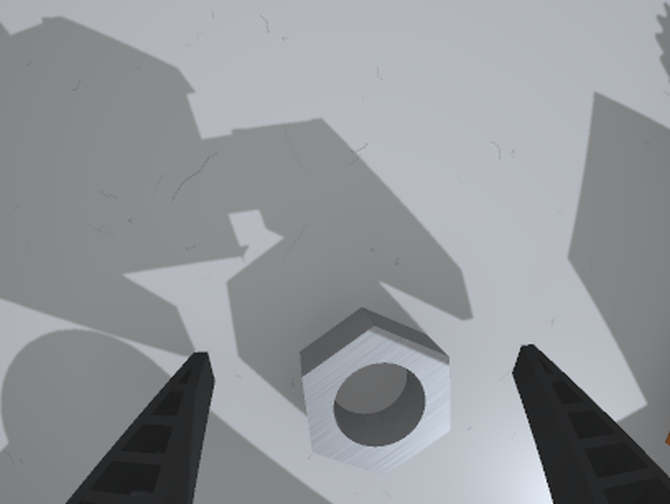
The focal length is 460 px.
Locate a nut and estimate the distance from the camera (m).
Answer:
[387,425], 0.126 m

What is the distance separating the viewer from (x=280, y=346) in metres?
0.131

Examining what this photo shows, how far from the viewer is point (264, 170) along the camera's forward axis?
0.124m

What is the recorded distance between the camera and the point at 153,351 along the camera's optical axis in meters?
0.127

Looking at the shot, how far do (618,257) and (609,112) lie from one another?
50 mm

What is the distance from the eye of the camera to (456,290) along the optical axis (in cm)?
13.4

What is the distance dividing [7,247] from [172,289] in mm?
58

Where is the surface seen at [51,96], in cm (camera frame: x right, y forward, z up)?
(-8.4, 11.5, 4.9)

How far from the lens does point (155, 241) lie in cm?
12.3

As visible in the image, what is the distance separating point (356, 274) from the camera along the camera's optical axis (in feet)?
0.427

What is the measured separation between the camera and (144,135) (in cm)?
12.0

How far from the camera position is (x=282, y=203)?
0.413ft

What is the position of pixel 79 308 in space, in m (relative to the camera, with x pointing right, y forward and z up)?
(-0.077, 0.123, -0.016)

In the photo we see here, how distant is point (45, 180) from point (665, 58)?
217 millimetres
